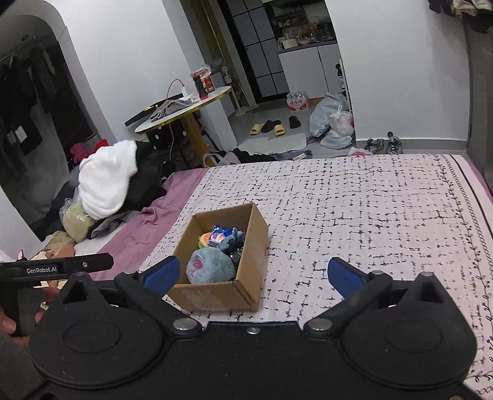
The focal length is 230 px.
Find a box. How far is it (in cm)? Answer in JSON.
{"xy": [240, 293], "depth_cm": 32.9}
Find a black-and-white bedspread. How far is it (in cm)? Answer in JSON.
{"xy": [403, 215], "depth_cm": 42.9}
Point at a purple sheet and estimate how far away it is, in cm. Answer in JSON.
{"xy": [132, 245], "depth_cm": 67.9}
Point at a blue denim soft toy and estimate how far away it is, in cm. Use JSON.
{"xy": [209, 266], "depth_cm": 38.4}
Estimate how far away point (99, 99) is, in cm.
134.3
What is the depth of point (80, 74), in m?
1.203
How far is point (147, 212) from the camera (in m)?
0.806
